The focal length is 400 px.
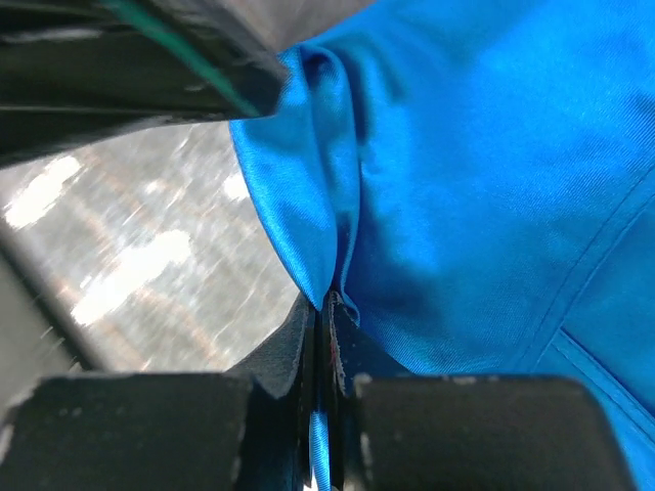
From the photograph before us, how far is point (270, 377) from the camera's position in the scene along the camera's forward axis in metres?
0.075

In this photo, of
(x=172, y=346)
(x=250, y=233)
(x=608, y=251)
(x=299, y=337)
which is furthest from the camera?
(x=172, y=346)

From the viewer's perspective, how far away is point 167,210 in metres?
0.170

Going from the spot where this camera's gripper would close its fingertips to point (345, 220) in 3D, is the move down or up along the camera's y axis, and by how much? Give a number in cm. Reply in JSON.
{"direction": "up", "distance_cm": 3.0}

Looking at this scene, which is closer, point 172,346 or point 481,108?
point 481,108

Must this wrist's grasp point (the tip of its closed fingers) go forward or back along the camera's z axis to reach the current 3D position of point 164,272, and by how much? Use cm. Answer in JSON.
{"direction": "forward", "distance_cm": 2.9}

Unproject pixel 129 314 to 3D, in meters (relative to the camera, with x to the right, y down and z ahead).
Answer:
(-0.094, 0.033, 0.191)

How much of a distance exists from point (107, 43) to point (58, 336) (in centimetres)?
19.7

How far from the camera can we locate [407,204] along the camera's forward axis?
0.444ft

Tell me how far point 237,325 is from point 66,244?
3.84 inches

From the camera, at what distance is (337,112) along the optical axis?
133mm

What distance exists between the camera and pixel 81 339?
0.673ft

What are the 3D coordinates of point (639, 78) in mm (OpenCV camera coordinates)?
(86, -46, 109)

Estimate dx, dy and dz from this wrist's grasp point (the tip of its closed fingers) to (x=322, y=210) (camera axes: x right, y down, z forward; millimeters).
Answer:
(1, -33, -17)

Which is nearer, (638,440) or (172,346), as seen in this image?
(638,440)

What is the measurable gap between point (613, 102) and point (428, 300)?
8.0 cm

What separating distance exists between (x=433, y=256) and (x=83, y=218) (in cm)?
15.9

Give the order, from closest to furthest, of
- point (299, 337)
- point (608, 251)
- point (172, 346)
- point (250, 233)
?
point (299, 337)
point (608, 251)
point (250, 233)
point (172, 346)

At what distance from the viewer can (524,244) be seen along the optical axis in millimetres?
129

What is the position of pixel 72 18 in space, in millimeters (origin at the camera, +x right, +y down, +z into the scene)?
(-39, -35, 60)

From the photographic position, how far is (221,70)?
0.077 metres

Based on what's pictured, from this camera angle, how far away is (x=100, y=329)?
199 millimetres

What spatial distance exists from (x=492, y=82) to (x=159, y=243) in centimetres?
14.4

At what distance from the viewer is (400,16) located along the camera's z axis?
124 mm

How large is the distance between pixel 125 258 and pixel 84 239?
0.025m

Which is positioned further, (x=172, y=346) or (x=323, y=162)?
(x=172, y=346)

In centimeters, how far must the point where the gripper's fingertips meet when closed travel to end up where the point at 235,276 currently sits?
4.1
